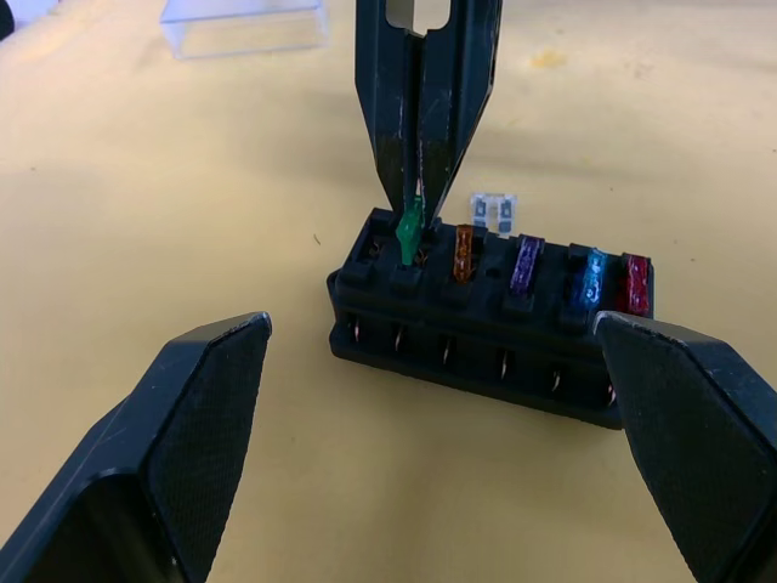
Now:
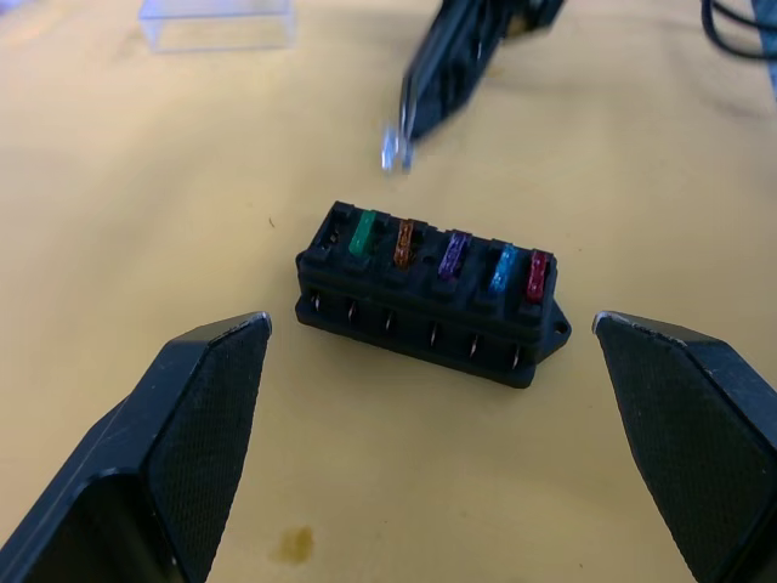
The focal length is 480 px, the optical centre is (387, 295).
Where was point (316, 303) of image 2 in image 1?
[355, 330]
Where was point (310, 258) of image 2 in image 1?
[347, 276]
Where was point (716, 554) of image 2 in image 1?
on the gripper
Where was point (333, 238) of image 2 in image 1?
[372, 252]
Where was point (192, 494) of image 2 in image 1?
on the gripper
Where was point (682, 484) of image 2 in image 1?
on the gripper
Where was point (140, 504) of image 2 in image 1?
on the gripper
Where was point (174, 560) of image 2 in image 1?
on the gripper
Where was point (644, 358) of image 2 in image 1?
on the gripper
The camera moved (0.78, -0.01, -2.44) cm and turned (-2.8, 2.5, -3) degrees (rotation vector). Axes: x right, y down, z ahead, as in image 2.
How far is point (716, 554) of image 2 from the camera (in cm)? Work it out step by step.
In image 1: it moves with the camera, so can't triangulate
Estimated depth ≈ 6.5 cm
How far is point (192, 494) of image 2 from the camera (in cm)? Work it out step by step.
In image 1: it moves with the camera, so can't triangulate
Estimated depth ≈ 6.9 cm
